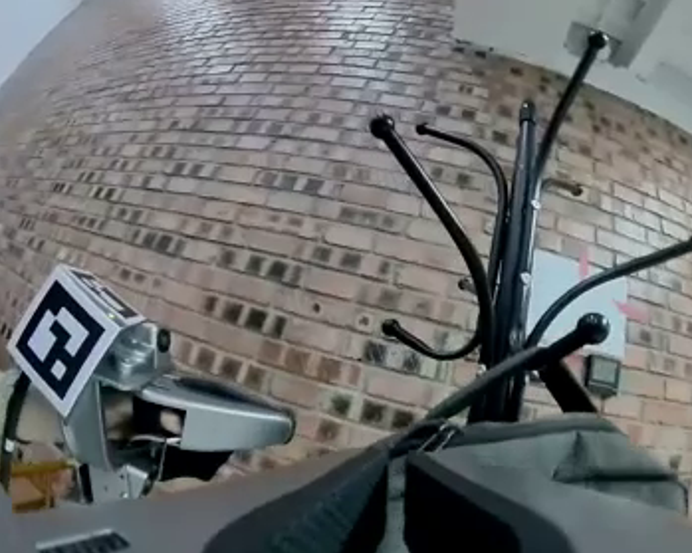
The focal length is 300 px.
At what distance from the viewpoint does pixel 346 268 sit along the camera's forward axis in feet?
2.194

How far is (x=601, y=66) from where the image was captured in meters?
0.743

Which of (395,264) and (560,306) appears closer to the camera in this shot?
(560,306)

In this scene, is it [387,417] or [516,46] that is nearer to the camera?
[387,417]

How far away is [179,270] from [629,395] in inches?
44.46

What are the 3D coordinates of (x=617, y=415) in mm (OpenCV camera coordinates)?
(582, 300, 443)

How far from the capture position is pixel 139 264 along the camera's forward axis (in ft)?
2.581

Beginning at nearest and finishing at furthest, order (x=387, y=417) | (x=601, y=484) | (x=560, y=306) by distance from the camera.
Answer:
(x=601, y=484), (x=560, y=306), (x=387, y=417)

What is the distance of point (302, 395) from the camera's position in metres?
0.597

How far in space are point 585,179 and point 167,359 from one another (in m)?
0.935

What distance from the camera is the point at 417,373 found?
0.568 m

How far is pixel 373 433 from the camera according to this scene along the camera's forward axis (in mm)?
545

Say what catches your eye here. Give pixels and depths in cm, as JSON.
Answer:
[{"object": "bag", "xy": [625, 452], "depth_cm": 11.4}]

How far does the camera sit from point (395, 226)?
68.0 cm

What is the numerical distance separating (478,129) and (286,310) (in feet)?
2.246

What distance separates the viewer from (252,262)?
0.717 meters

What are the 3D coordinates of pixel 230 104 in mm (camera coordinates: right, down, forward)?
(-393, -566, 930)

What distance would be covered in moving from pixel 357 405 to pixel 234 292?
38.0 centimetres
